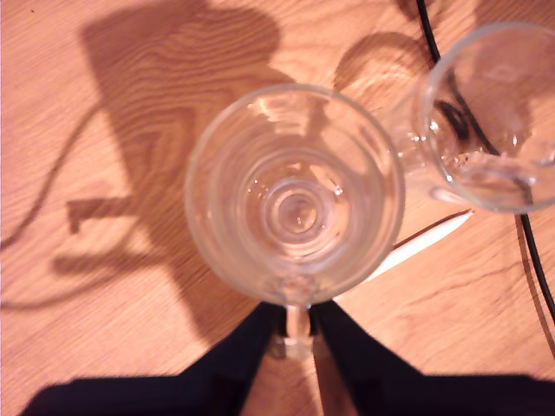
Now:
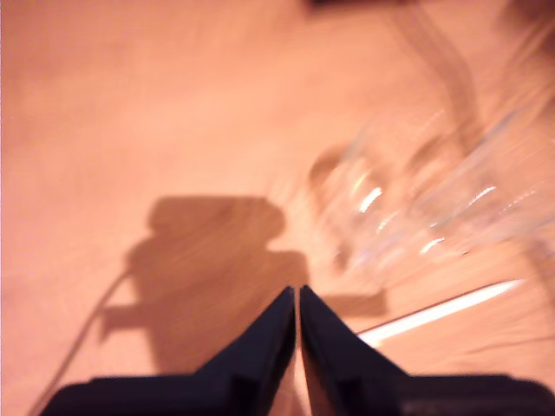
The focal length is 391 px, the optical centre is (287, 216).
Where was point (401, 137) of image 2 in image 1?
[313, 40]
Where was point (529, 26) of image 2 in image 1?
out of view
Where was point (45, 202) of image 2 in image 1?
out of view
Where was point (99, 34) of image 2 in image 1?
out of view
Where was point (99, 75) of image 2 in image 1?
out of view
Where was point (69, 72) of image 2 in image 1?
out of view
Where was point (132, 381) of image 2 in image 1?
on the gripper
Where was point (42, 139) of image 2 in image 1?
out of view
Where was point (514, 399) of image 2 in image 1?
on the gripper
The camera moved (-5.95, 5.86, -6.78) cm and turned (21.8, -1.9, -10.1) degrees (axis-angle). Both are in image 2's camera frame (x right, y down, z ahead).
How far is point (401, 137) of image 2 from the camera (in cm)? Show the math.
In image 1: (313, 40)
Lens distortion: small
Corrected for the turn = (313, 40) rotated by (-21.8, 1.9, 10.1) degrees = (339, 206)
Shift in y = 206 - 137 = 69 px
Pixels from centre = 206 - 216 = -10 px
Depth = (focal length * move down - pixels from centre * move ahead) / shift = (391 * 5.86 - (-10) * (-6.78)) / 69 = (2291.26 - 67.8) / 69 = 2223.46 / 69 = 32.2 cm
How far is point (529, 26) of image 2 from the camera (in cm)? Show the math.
In image 1: out of view, so can't triangulate
Depth by eye ~ 37.6 cm
